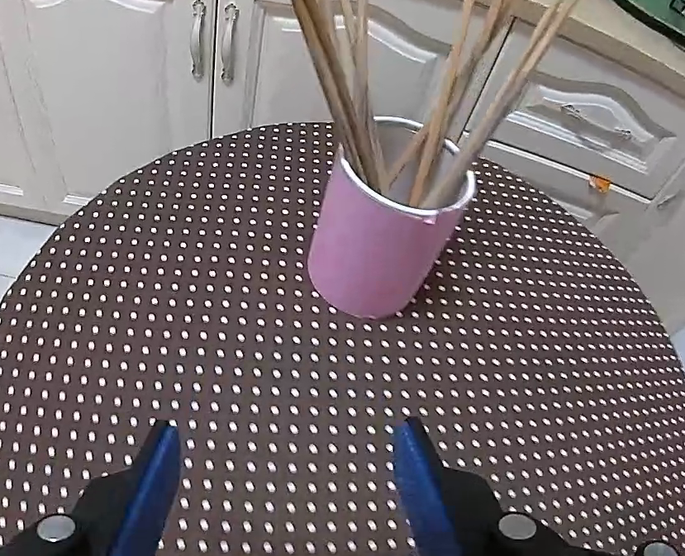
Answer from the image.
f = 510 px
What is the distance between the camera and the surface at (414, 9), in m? About 0.611 metres
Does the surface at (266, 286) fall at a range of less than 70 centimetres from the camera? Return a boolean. True
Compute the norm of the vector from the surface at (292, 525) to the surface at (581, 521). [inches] About 7.7 inches
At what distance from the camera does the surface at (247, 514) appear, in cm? About 25.3 centimetres
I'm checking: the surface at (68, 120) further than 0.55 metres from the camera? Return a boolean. True
